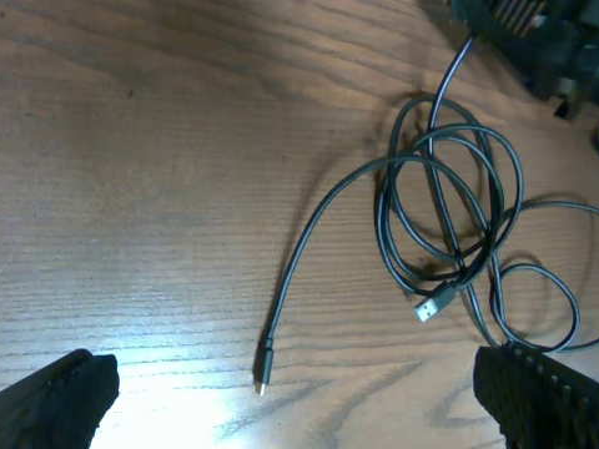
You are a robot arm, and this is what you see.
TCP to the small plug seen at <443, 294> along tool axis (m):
0.17
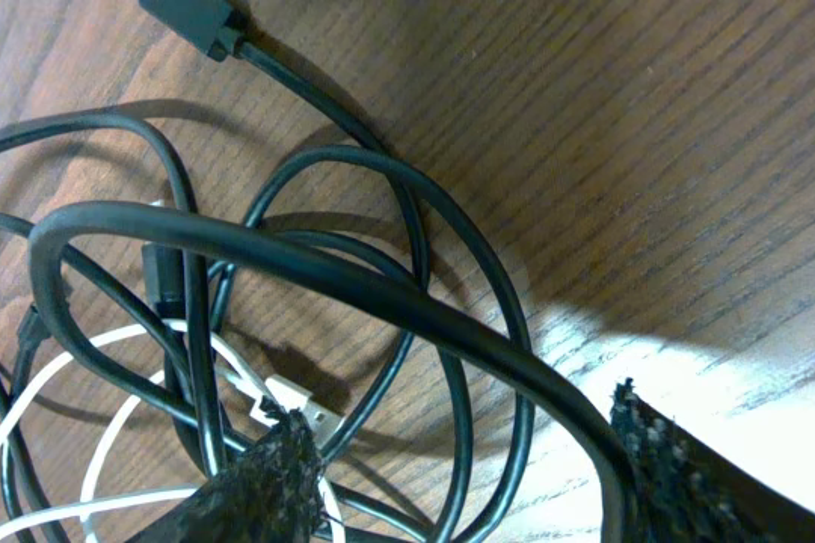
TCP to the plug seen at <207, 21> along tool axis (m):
0.07
